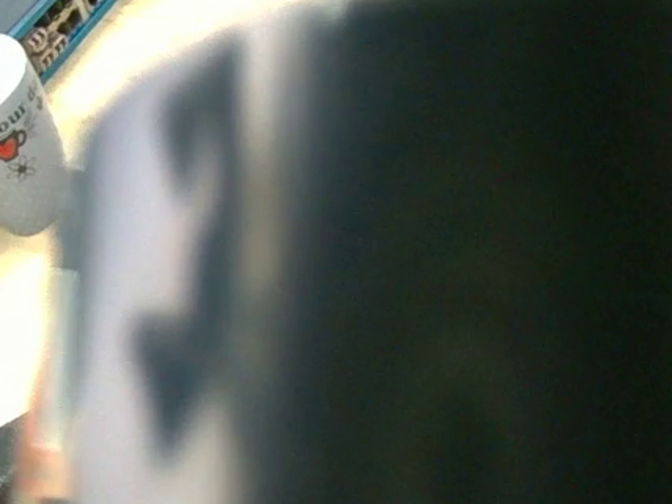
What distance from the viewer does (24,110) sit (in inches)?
11.85

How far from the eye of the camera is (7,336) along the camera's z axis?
1.036 feet

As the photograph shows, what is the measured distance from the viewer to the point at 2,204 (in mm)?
326

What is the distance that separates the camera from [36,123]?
0.312m

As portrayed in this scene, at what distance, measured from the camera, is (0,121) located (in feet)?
0.954

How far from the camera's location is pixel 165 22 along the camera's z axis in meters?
0.464

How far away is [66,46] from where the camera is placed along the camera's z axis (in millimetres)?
443

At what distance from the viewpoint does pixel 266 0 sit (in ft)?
1.541

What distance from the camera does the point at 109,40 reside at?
45.9 centimetres
